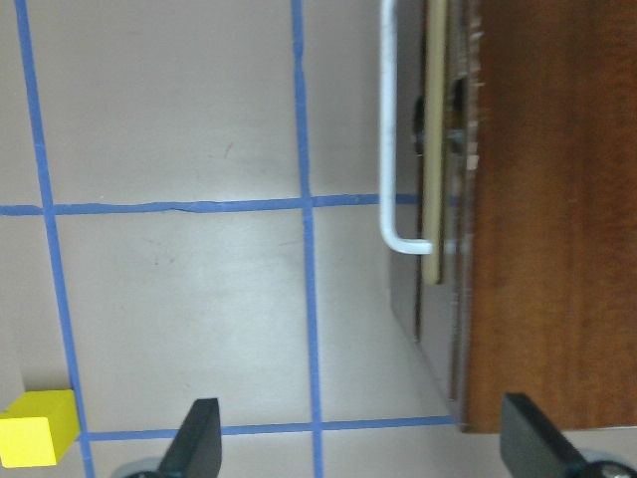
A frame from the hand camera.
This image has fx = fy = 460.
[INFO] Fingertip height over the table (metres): 0.297
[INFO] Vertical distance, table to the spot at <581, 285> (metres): 0.214
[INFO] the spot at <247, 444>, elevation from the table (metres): 0.000
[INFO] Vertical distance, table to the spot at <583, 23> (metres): 0.214
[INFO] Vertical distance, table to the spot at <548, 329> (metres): 0.214
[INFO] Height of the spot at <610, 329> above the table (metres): 0.214
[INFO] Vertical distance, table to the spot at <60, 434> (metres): 0.035
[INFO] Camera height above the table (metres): 0.443
